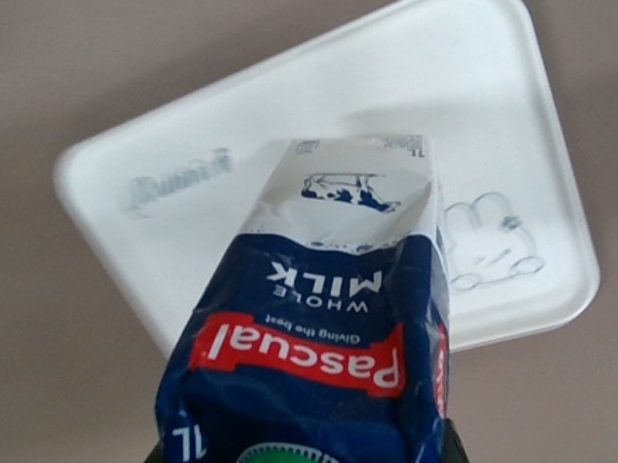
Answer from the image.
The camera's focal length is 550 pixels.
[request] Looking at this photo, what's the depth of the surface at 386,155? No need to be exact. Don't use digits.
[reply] twenty-three centimetres
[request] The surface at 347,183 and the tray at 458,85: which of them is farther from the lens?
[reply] the tray at 458,85
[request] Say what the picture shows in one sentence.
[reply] The picture shows a carton of whole milk over a pale, rounded tray on a plain brownish surface.
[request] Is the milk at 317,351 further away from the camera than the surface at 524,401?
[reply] no
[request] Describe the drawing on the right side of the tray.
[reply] It is a simple outline of a cartoon animal that looks like a bunny.
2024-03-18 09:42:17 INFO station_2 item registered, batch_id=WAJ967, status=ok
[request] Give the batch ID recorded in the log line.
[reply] The batch ID is WAJ967.
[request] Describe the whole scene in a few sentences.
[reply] A blue and white carton of Pascual whole milk appears upside down in front of a white tray with rounded corners. The tray has a faint line drawing of a cartoon animal and some blurry lettering, and it rests on a plain brownish-grey surface.
